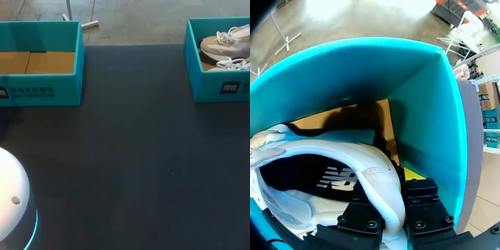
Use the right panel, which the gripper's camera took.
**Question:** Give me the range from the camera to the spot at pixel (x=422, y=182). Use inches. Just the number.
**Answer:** 3.0

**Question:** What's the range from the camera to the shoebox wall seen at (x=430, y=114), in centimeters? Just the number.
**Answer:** 7.8

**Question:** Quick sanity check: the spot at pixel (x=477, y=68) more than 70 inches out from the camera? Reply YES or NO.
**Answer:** NO

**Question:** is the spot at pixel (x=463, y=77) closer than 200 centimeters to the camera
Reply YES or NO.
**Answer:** YES

